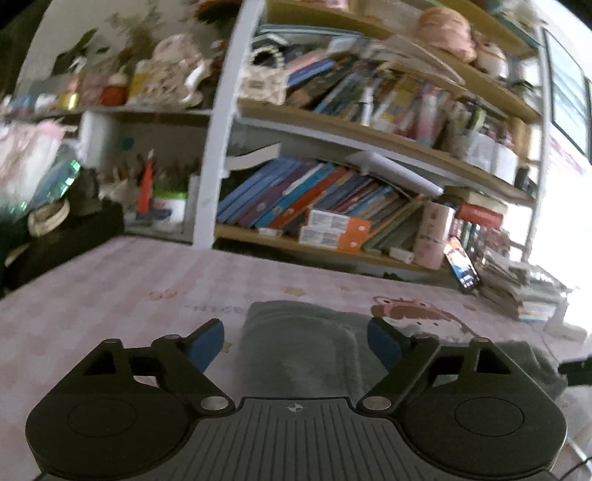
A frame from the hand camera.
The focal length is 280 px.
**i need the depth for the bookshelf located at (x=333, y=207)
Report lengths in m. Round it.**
Roughly 0.66 meters.

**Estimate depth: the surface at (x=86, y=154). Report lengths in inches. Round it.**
Roughly 22 inches.

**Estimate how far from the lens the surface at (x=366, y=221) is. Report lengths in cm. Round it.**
Roughly 62 centimeters.

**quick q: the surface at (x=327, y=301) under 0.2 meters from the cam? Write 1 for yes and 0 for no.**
0

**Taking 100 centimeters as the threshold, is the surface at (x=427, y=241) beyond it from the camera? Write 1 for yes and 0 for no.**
0

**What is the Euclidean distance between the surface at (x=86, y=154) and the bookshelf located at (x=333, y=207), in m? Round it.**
Roughly 0.70 meters.

